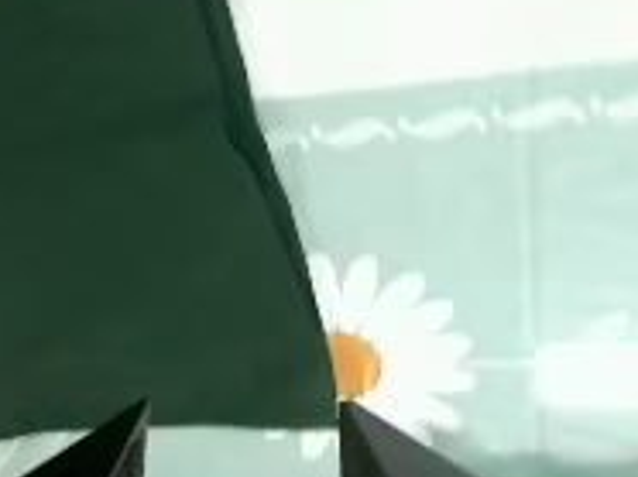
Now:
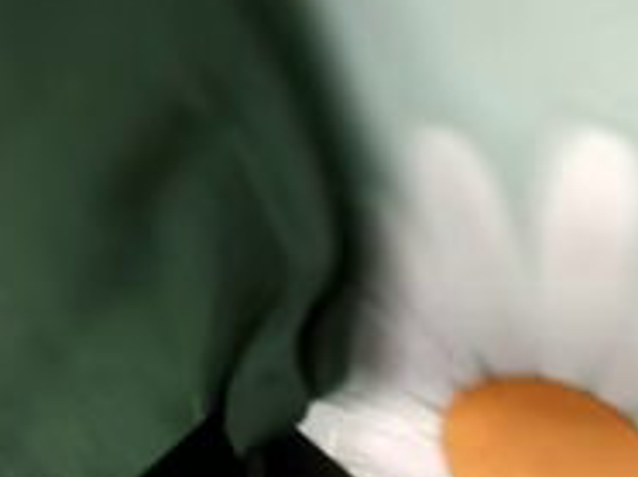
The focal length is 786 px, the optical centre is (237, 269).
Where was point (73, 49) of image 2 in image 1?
[197, 196]
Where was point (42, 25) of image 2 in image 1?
[186, 186]
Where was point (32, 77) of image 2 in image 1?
[172, 204]
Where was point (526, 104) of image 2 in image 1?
[364, 227]
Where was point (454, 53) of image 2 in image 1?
[343, 210]
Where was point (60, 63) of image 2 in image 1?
[188, 200]
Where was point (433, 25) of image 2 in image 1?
[338, 202]
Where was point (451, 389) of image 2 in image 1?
[327, 331]
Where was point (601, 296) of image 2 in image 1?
[383, 290]
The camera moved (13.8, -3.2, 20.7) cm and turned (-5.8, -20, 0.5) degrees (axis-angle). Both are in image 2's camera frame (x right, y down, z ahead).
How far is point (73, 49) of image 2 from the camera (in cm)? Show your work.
Same point in image 1: (197, 196)
Lens distortion: small
Corrected for the turn = (197, 196) rotated by (5.8, 20, -0.5) degrees = (479, 108)
Shift in x = 479 - 73 = 406 px
Pixels from centre = 479 - 237 = 242 px
Depth = (focal length * move right - pixels from centre * move ahead) / shift = (786 * 13.8 - 242 * 20.7) / 406 = (10846.8 - 5009.4) / 406 = 5837.4 / 406 = 14.4 cm
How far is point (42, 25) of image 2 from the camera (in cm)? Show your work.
Same point in image 1: (186, 186)
Lens distortion: small
Corrected for the turn = (186, 186) rotated by (5.8, 20, -0.5) degrees = (467, 98)
Shift in x = 467 - 42 = 425 px
Pixels from centre = 467 - 237 = 230 px
Depth = (focal length * move right - pixels from centre * move ahead) / shift = (786 * 13.8 - 230 * 20.7) / 425 = (10846.8 - 4761) / 425 = 6085.8 / 425 = 14.3 cm
